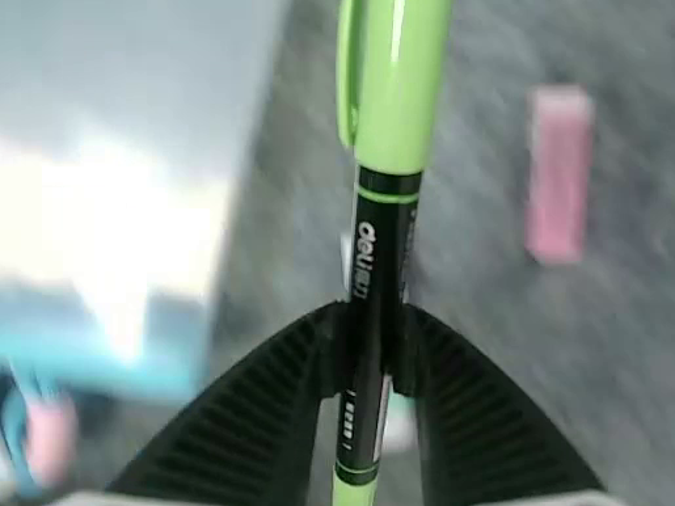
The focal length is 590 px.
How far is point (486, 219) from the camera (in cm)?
21.7
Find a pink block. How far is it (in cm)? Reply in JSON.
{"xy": [559, 173], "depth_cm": 21.3}
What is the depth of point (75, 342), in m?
0.223
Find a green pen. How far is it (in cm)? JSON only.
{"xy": [392, 58], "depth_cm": 10.0}
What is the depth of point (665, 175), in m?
0.215
